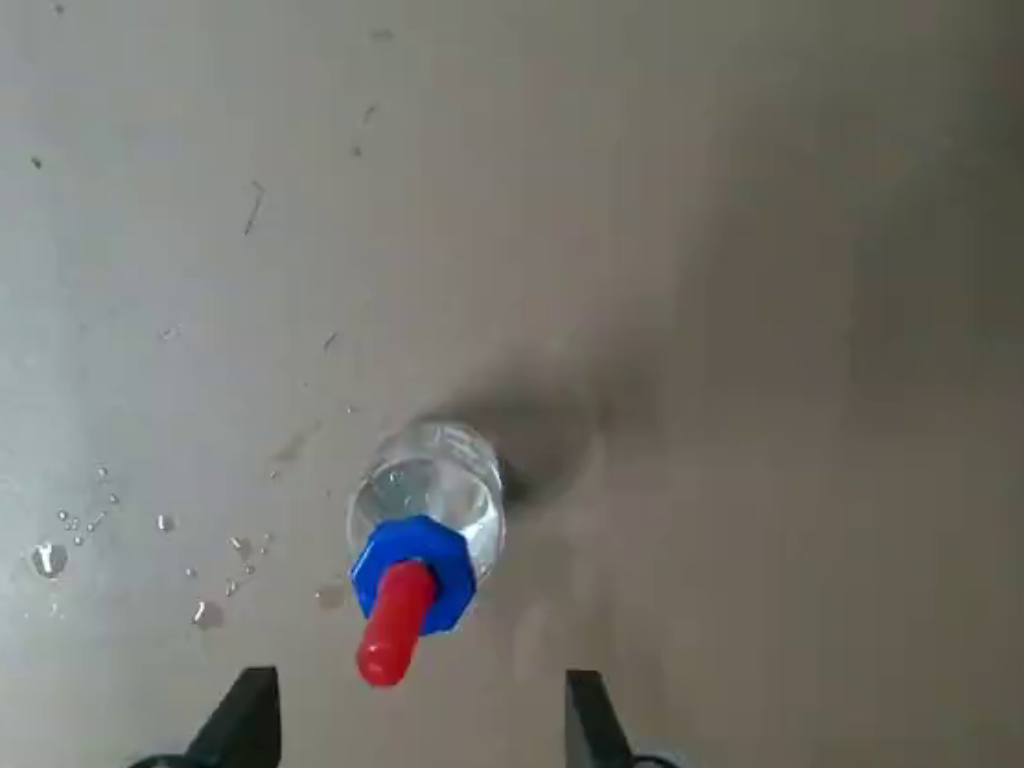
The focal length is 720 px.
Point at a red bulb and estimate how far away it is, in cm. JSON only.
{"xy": [407, 590], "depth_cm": 19.0}
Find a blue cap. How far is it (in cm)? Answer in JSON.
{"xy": [418, 538], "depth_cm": 20.2}
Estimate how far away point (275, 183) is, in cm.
27.7
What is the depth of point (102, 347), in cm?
29.3
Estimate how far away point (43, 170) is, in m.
0.28
